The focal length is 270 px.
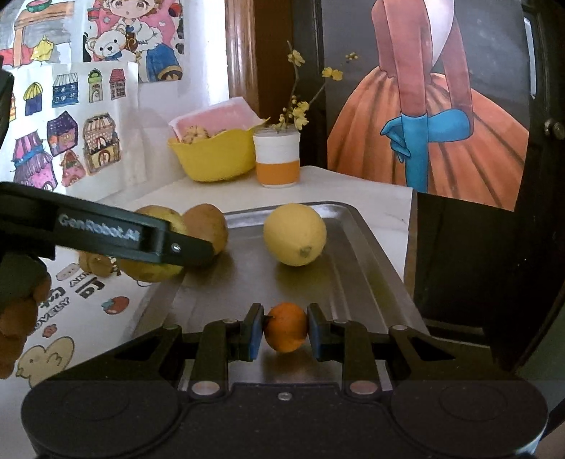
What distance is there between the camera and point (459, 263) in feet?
2.369

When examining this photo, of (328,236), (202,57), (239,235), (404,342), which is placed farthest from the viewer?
(202,57)

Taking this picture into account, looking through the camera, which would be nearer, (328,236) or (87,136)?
(328,236)

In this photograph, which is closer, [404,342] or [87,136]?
[404,342]

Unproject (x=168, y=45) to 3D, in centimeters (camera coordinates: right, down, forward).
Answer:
(-25.3, -41.7, 46.1)

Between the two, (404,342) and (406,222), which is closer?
(404,342)

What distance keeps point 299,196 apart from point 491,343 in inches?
38.25

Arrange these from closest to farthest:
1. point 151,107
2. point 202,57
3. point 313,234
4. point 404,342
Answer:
1. point 404,342
2. point 313,234
3. point 151,107
4. point 202,57

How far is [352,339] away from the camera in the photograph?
81 mm

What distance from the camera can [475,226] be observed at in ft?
2.146

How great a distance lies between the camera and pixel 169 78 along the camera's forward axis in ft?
1.632

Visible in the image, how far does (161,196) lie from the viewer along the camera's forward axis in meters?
0.489

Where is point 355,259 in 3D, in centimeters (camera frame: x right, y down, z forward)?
(6.9, 2.7, 24.6)

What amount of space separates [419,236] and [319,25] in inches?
27.63

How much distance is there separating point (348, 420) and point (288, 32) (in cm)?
85.2

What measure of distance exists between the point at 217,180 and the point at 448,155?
59.6cm

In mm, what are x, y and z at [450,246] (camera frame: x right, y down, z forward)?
(520, 47, 718)

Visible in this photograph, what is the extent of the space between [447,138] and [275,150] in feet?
1.610

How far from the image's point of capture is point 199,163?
0.481m

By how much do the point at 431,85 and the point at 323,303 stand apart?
0.671 m

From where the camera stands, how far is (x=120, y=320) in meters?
0.193

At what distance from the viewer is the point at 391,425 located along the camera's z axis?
0.131 feet

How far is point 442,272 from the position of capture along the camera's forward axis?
2.500 feet
